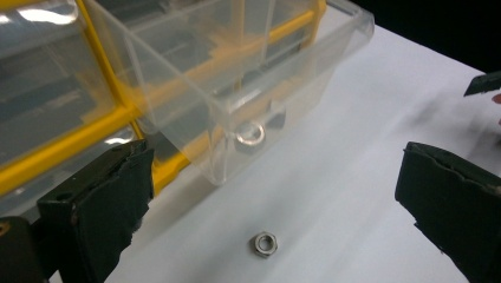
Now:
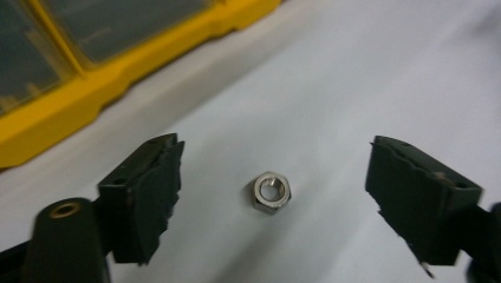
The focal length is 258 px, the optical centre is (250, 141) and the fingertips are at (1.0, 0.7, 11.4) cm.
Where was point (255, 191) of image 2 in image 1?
[256, 244]
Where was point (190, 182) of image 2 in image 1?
[213, 240]
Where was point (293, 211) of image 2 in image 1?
[279, 256]
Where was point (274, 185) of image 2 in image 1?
[267, 240]
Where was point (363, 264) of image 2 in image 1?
out of view
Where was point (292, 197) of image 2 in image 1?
[278, 247]
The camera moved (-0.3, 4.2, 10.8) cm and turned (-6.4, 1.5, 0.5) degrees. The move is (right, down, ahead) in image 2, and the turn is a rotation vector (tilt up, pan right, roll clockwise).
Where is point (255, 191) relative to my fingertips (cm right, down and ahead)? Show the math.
Match in image 1: (256, 244)
Lens distortion: small
Without the rotation = (256, 244) rotated by (6.4, -1.5, -0.5) degrees = (250, 212)
Shift in y = 212 - 191 = 21 px
Pixels from centre = 212 - 141 = 71 px
Depth = (focal length * move down - pixels from centre * move ahead) / shift = (258 * 4.2 - 71 * 10.8) / 21 = (1083.6 - 766.8) / 21 = 316.8 / 21 = 15.1 cm
Right of the camera = (x - centre x) * depth / focal length = (255 - 250) * 15.1 / 258 = 0.3 cm
Down from the camera = (y - centre y) * depth / focal length = (191 - 141) * 15.1 / 258 = 2.9 cm
From the fingertips = (right, down, depth) - fingertips = (0.3, 2.9, 15.1) - (1.0, 0.7, 11.4) = (-0.7, 2.2, 3.7) cm
If I closed now, would that point be between the fingertips? no
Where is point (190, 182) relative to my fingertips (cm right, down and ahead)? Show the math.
Match in image 1: (213, 240)
Lens distortion: small, but there's too little parallax to triangulate reliably
Estimated depth: about 15.6 cm
Right of the camera = (x - centre x) * depth / focal length = (190 - 250) * 15.6 / 258 = -3.6 cm
Down from the camera = (y - centre y) * depth / focal length = (182 - 141) * 15.6 / 258 = 2.5 cm
From the fingertips = (right, down, depth) - fingertips = (-3.6, 2.5, 15.6) - (1.0, 0.7, 11.4) = (-4.6, 1.8, 4.2) cm
If I closed now, would that point be between the fingertips? no
